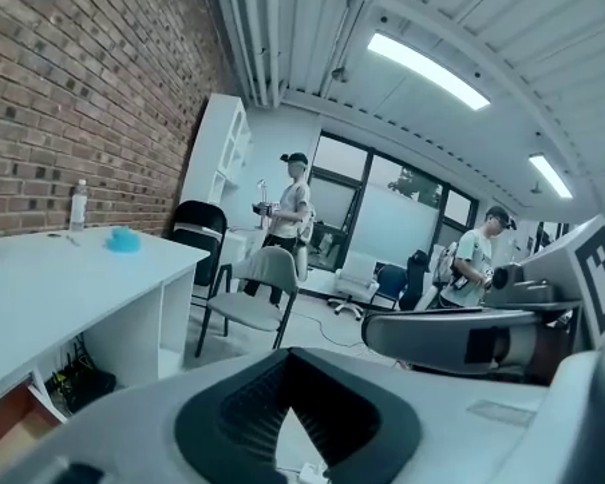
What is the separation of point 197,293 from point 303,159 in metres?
1.559

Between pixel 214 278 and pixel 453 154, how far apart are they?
158.99 inches

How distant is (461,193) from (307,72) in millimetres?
3530

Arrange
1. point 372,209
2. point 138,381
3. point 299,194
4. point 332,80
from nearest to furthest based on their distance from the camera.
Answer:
point 138,381 < point 299,194 < point 332,80 < point 372,209

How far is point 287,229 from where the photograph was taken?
1.867m

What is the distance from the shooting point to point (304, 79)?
90.09 inches

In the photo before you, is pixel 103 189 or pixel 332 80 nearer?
pixel 103 189

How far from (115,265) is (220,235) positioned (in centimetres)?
100.2

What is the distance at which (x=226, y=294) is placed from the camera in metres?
1.195

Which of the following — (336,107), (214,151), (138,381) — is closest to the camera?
(138,381)

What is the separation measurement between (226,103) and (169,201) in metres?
0.934

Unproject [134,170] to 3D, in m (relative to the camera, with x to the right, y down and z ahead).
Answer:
(-0.946, -0.424, 0.897)

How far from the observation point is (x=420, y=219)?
334.7 cm

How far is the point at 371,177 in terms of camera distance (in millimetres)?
3172

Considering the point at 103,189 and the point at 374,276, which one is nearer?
the point at 103,189

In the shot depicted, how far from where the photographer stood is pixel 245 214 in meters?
2.647

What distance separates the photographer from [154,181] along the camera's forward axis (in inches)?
44.01

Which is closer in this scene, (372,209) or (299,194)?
(299,194)

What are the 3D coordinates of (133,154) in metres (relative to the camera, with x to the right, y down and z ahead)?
(-0.920, -0.501, 0.848)

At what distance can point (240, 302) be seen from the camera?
3.755 ft

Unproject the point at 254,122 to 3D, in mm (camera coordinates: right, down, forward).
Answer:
(-654, -1727, 2604)

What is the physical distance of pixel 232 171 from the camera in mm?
1978

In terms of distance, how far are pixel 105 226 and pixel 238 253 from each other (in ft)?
3.079
